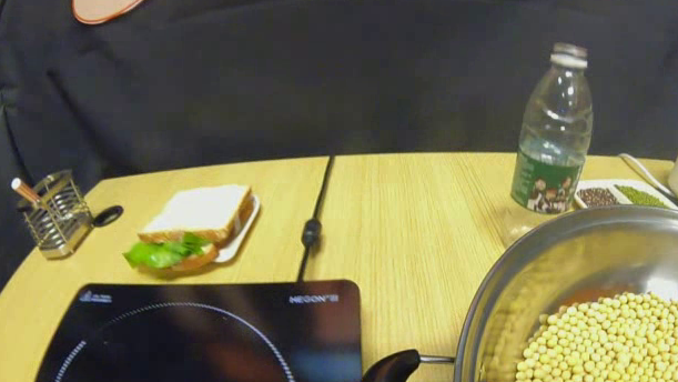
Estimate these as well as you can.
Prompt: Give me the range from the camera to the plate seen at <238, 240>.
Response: 38.7cm.

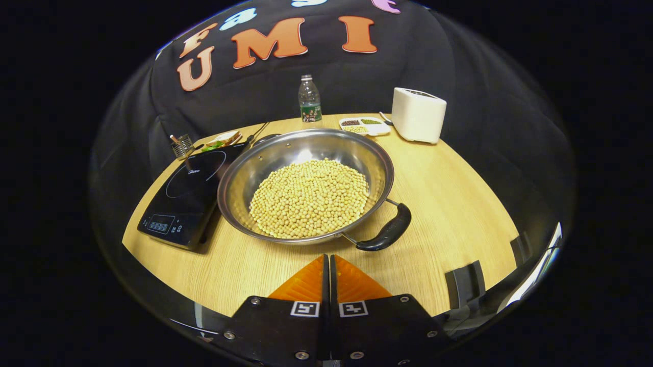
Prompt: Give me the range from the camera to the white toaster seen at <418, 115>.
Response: 33.2cm.

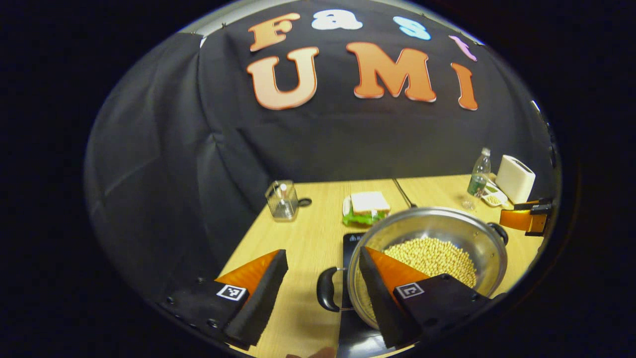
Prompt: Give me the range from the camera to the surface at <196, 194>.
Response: 50.0cm.

